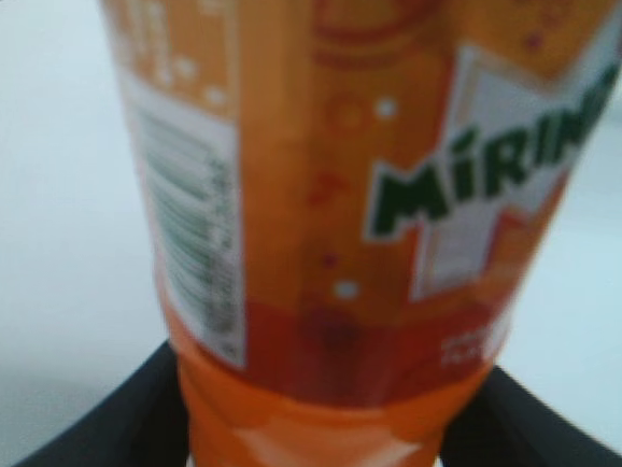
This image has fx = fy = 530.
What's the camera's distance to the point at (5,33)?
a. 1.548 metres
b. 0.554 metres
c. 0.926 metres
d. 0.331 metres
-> d
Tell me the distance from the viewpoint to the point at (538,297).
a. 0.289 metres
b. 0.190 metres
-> b
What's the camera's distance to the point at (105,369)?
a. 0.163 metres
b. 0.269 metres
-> a
